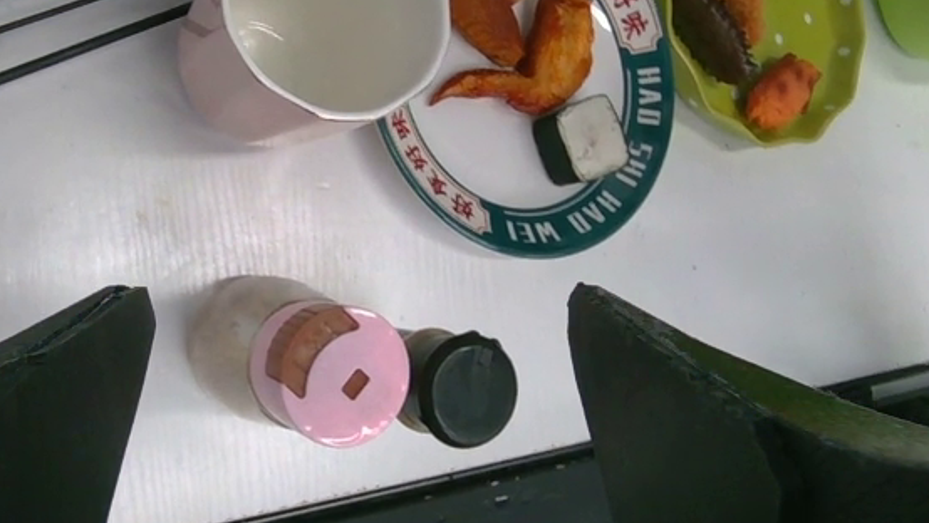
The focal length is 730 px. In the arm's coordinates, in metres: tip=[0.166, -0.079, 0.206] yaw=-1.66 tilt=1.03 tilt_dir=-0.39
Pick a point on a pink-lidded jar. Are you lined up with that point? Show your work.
Pink-lidded jar: at (297, 356)
Going straight down, the gripper lands at: (174, 286)
Error right in the picture ≈ 0.020 m
Error up in the picture ≈ -0.021 m
Picture right, in the arm's axes = (cos(yaw), sin(yaw)) = (cos(-1.66), sin(-1.66)) = (-0.089, -0.996)
Picture up, in the arm's axes = (-sin(yaw), cos(yaw)) = (0.996, -0.089)
Move = error right × picture right + error up × picture up = 0.020 × (-0.089, -0.996) + (-0.021) × (0.996, -0.089) = (-0.023, -0.018) m
New position = tip + move = (0.166, -0.079) + (-0.023, -0.018) = (0.143, -0.097) m
Length of the move = √((-0.023)² + (-0.018)²) = 0.029 m
Lined up (within 0.02 m)? 0.029 ≥ 0.02, so no
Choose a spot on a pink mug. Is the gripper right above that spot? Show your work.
Pink mug: at (316, 31)
Going straight down, the gripper lands at: (174, 286)
Error right in the picture ≈ 0.049 m
Error up in the picture ≈ 0.110 m
Picture right, in the arm's axes = (cos(yaw), sin(yaw)) = (cos(-1.66), sin(-1.66)) = (-0.089, -0.996)
Picture up, in the arm's axes = (-sin(yaw), cos(yaw)) = (0.996, -0.089)
Move = error right × picture right + error up × picture up = 0.049 × (-0.089, -0.996) + 0.110 × (0.996, -0.089) = (0.105, -0.059) m
New position = tip + move = (0.166, -0.079) + (0.105, -0.059) = (0.271, -0.138) m
Length of the move = √(0.105² + (-0.059)²) = 0.120 m
Lined up (within 0.02 m)? 0.120 ≥ 0.02, so no
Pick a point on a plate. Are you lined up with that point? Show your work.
Plate: at (460, 143)
Going straight down, the gripper lands at: (174, 286)
Error right in the picture ≈ 0.143 m
Error up in the picture ≈ 0.073 m
Picture right, in the arm's axes = (cos(yaw), sin(yaw)) = (cos(-1.66), sin(-1.66)) = (-0.089, -0.996)
Picture up, in the arm's axes = (-sin(yaw), cos(yaw)) = (0.996, -0.089)
Move = error right × picture right + error up × picture up = 0.143 × (-0.089, -0.996) + 0.073 × (0.996, -0.089) = (0.060, -0.149) m
New position = tip + move = (0.166, -0.079) + (0.060, -0.149) = (0.226, -0.228) m
Length of the move = √(0.060² + (-0.149)²) = 0.161 m
Lined up (within 0.02 m)? 0.161 ≥ 0.02, so no
